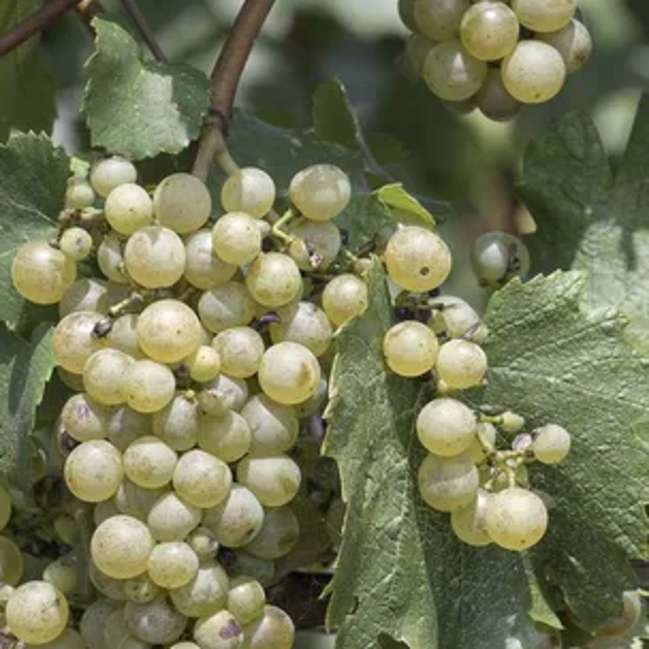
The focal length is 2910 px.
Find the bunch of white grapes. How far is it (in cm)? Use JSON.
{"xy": [455, 368], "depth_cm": 69.7}
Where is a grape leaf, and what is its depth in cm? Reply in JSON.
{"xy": [410, 539], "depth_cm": 70.9}
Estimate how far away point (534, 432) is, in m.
0.71
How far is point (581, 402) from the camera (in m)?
0.72
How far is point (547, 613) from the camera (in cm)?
72.6
